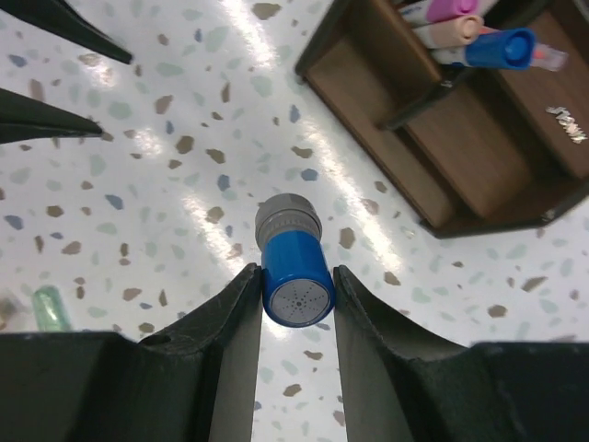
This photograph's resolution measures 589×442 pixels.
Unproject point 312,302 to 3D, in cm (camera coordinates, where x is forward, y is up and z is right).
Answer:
(13.1, -2.7, 0.4)

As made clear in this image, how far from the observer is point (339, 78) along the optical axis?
28.3 cm

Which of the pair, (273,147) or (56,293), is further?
(56,293)

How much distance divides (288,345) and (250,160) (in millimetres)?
192

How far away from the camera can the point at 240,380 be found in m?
0.09

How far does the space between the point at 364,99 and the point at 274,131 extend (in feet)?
0.30

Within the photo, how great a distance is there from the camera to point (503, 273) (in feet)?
1.19

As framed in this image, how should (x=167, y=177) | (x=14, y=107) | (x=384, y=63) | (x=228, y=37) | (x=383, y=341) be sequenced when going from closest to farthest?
(x=383, y=341)
(x=14, y=107)
(x=384, y=63)
(x=228, y=37)
(x=167, y=177)

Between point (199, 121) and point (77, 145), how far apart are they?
4.64 inches

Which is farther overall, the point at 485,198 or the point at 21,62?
the point at 21,62

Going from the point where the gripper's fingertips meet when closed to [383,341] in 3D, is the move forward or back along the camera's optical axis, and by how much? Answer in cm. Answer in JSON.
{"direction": "back", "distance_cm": 7.9}

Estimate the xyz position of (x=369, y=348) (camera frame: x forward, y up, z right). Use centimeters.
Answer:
(7.0, -2.4, 1.3)

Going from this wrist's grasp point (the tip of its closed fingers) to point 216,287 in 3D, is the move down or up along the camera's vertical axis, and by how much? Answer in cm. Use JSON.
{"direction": "down", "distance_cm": 4.4}

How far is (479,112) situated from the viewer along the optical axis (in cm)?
24.6

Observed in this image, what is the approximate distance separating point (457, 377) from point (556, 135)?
8.93 inches

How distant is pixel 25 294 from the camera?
1.197 feet

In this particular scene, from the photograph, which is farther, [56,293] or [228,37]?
[56,293]

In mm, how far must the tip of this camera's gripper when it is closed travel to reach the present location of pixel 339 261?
214

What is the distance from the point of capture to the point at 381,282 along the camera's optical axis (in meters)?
0.36

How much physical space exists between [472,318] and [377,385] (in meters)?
0.35

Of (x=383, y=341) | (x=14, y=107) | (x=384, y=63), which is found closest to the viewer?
(x=383, y=341)

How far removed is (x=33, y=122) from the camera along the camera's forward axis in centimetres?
17.8

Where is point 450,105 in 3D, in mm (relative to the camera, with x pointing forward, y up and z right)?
(246, 83, 102)

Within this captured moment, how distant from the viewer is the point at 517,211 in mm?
238

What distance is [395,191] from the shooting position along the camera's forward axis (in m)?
0.34

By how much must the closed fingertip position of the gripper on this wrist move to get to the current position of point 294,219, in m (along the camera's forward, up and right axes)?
(0.010, 0.021, -0.002)
